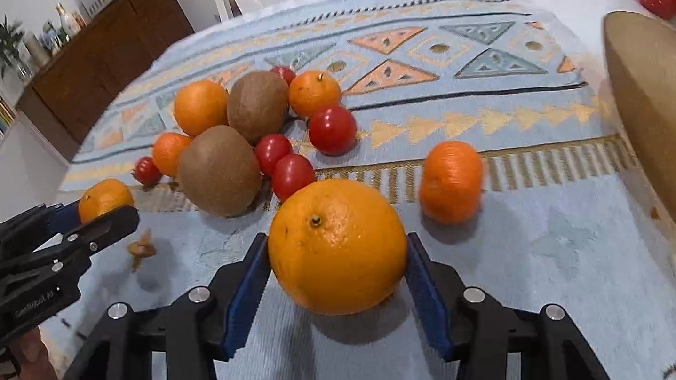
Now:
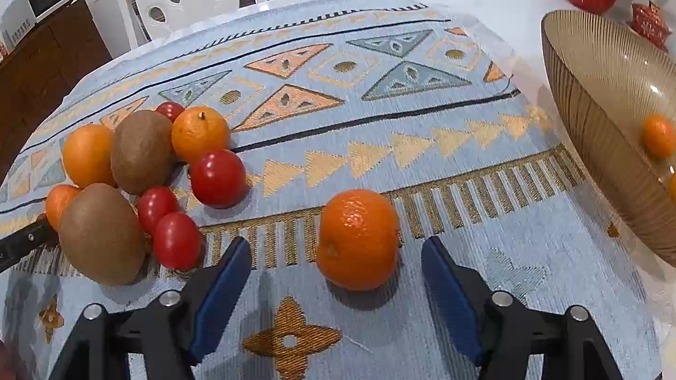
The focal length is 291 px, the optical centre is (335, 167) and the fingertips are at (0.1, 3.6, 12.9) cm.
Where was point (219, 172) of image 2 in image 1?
[335, 124]
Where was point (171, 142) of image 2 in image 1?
[289, 99]
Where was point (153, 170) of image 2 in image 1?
[271, 121]
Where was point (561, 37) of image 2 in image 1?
[621, 37]
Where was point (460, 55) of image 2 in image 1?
[539, 47]
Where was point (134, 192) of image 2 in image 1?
[248, 139]
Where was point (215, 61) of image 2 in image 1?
[319, 35]
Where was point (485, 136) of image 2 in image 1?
[556, 118]
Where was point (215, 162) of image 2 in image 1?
[332, 116]
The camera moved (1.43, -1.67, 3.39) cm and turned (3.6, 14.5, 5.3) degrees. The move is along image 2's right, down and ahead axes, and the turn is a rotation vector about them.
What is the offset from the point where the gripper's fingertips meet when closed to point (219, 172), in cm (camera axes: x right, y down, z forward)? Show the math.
Same point in image 1: (335, 124)
Lens distortion: too large to triangulate
Depth by eye ≈ 14.7 cm
Right of the camera ≈ -6.2 cm
Down from the camera ≈ 0.3 cm
From the fingertips = (right, down, depth) − fingertips = (-6.2, 0.3, 14.7) − (0.1, 3.6, 12.9) = (-6.3, -3.3, 1.8) cm
If I closed now, would that point be between the fingertips? no
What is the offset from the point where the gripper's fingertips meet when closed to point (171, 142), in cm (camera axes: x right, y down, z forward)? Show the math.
Same point in image 1: (289, 99)
Lens distortion: too large to triangulate
Depth by eye ≈ 16.9 cm
Right of the camera ≈ -10.8 cm
Down from the camera ≈ -1.6 cm
From the fingertips = (right, down, depth) − fingertips = (-10.8, -1.6, 16.9) − (0.1, 3.6, 12.9) = (-10.9, -5.2, 4.0) cm
If I closed now, would that point be between the fingertips? no
